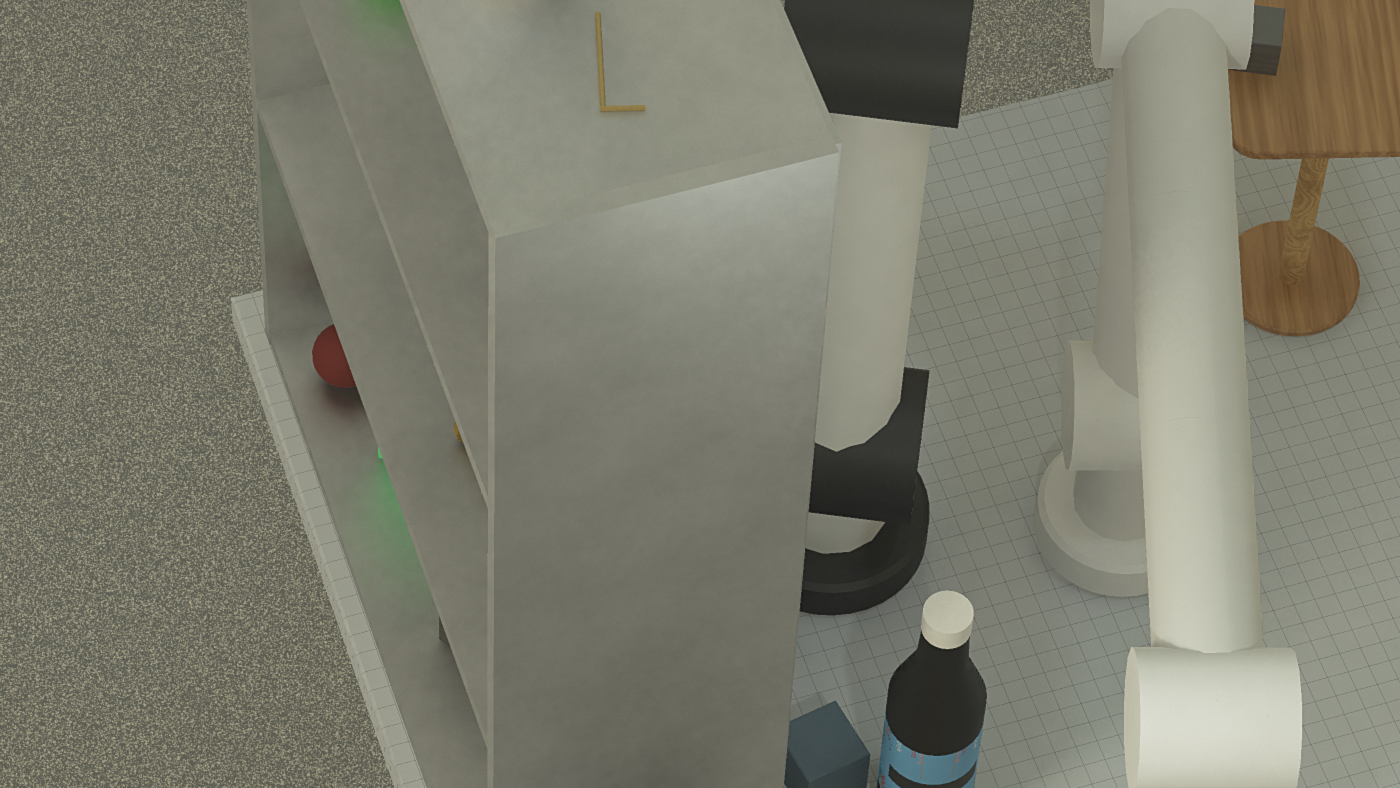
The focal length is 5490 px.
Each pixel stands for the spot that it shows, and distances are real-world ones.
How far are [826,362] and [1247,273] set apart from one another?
0.433 metres

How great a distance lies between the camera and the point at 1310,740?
11.391ft

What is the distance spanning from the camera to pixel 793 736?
3.410m

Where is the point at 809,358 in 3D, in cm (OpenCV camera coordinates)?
(5.8, -1.9, 290.6)

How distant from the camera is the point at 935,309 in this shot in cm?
365.1

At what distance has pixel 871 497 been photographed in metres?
3.420

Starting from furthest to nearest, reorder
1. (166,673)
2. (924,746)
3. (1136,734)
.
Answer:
(166,673) > (924,746) > (1136,734)

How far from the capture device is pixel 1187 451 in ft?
10.158

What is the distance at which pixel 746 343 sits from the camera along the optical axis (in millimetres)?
2874

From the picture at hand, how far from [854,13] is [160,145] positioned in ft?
5.980

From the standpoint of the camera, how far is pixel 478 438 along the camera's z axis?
2.959 m

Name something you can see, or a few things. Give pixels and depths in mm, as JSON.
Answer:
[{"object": "block", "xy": [825, 751], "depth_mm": 3405}, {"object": "bottle", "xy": [935, 704], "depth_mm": 3290}]

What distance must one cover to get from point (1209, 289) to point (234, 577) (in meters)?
1.633

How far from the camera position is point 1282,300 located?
3.655 m

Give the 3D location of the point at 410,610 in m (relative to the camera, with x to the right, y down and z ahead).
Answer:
(-0.184, 0.138, 3.491)

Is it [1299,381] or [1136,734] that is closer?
[1136,734]

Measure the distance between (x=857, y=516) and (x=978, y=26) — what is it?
159.3 cm

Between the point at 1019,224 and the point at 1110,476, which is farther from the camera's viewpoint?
the point at 1019,224
